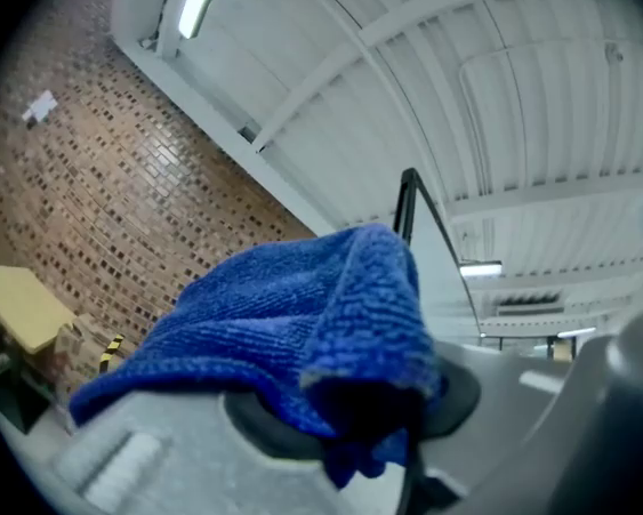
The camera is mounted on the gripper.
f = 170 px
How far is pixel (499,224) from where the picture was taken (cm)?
approx. 117.6 cm
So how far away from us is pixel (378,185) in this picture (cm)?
approx. 149.8 cm
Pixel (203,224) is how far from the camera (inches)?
approx. 46.1 in
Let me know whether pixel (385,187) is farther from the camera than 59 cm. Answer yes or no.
yes
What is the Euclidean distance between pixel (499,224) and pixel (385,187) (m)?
approx. 1.243 m
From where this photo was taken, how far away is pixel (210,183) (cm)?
approx. 119.6 cm
